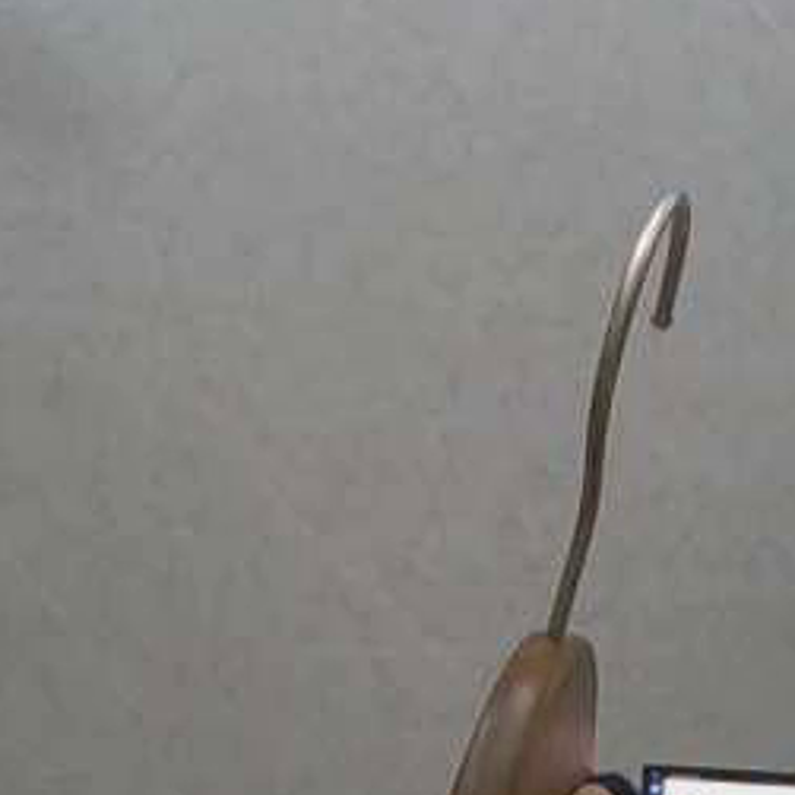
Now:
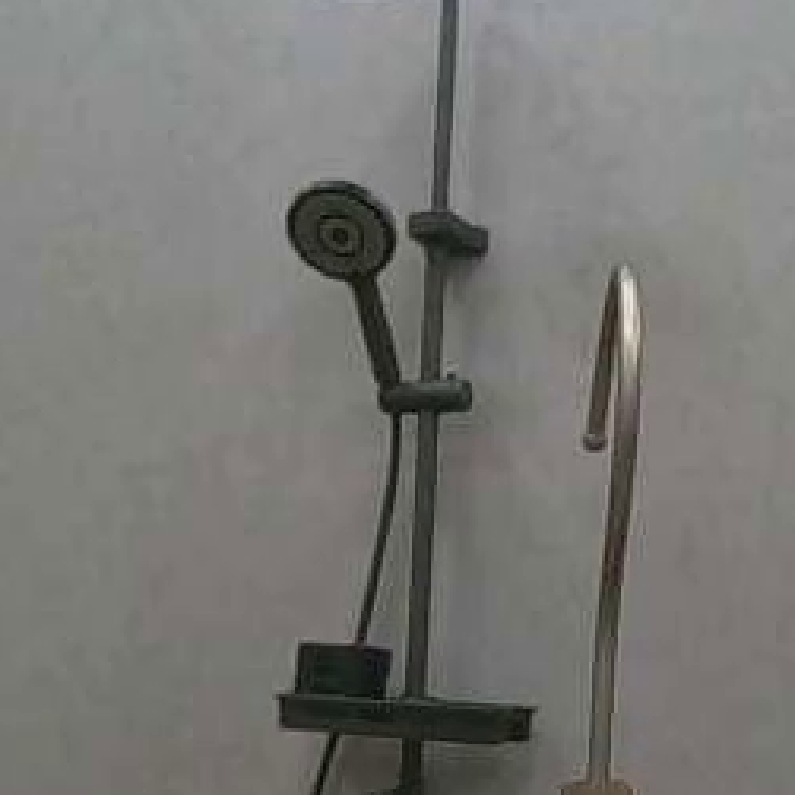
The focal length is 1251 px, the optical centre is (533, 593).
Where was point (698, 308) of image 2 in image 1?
[82, 111]
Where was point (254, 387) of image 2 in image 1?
out of view
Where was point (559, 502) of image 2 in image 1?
out of view
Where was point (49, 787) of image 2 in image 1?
out of view
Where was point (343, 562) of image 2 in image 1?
out of view
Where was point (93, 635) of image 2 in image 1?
out of view
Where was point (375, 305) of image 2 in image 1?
out of view
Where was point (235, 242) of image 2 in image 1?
out of view
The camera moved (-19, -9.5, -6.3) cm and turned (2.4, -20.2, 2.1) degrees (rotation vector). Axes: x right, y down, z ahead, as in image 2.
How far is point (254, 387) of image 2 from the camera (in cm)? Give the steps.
Same point in image 1: out of view, so can't triangulate
Estimated depth ≈ 159.5 cm
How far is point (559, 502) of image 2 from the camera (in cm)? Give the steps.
Same point in image 1: out of view, so can't triangulate
Estimated depth ≈ 143.1 cm
